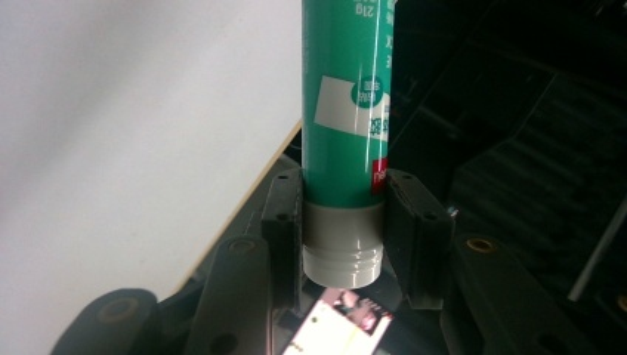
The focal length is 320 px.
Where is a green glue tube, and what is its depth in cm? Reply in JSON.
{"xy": [346, 25], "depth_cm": 7.5}
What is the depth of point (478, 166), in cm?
195.6
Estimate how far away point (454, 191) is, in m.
1.955
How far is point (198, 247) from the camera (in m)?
0.394
